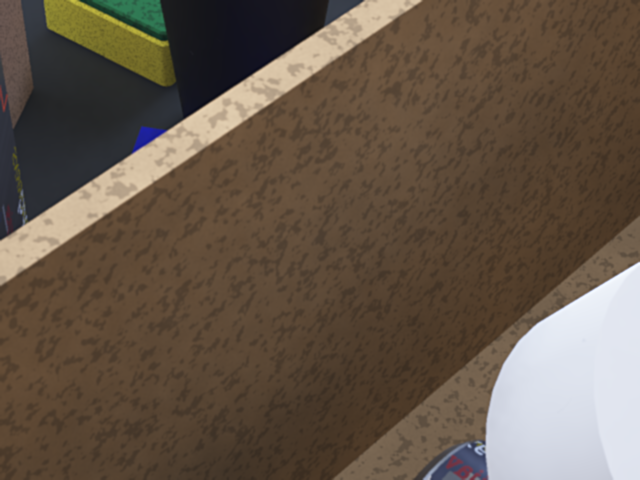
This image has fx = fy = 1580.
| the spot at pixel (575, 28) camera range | 50.9 centimetres |
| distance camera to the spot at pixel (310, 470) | 55.8 centimetres |
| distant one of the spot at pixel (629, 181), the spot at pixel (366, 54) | the spot at pixel (629, 181) |
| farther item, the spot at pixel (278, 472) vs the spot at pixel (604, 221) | the spot at pixel (604, 221) |
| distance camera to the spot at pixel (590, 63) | 53.5 centimetres |
